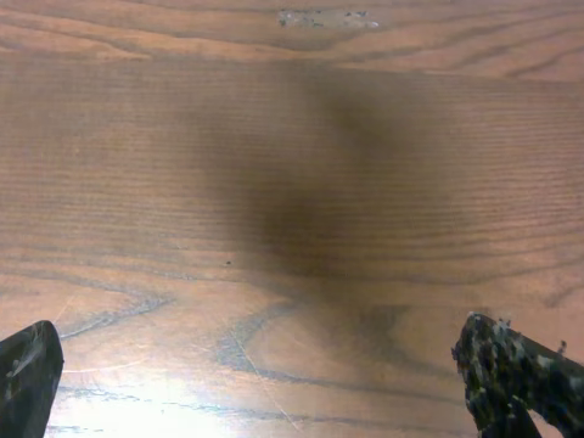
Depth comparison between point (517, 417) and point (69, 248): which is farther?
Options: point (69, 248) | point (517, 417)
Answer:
point (69, 248)
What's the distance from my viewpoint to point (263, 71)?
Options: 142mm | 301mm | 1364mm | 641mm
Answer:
301mm
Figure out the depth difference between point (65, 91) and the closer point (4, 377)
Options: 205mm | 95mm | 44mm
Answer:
205mm
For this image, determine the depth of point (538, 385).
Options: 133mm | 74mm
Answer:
74mm
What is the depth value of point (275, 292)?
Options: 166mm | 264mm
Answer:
264mm
